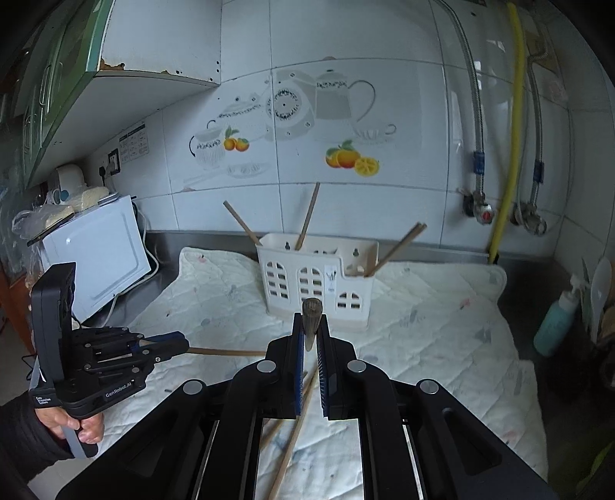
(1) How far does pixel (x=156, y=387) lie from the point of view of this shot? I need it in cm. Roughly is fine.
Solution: 27 cm, roughly.
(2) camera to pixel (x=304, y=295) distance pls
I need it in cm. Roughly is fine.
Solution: It's 39 cm away.
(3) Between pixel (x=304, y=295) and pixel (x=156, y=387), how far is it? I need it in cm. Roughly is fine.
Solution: Approximately 29 cm.
